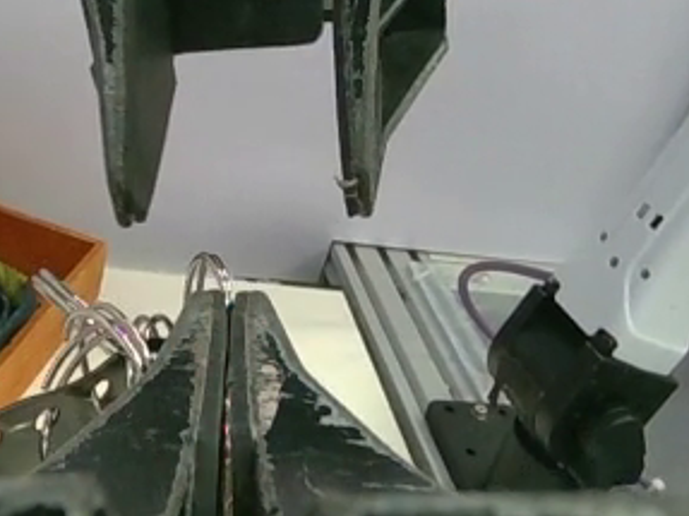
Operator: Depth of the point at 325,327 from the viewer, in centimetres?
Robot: 72.3 centimetres
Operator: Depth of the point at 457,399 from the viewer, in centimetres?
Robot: 68.2 centimetres
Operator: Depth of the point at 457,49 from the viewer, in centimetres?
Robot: 74.9 centimetres
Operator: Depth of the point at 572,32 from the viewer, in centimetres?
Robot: 76.7 centimetres
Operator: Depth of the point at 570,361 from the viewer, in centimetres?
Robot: 50.6 centimetres
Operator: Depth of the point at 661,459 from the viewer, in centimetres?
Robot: 68.9 centimetres
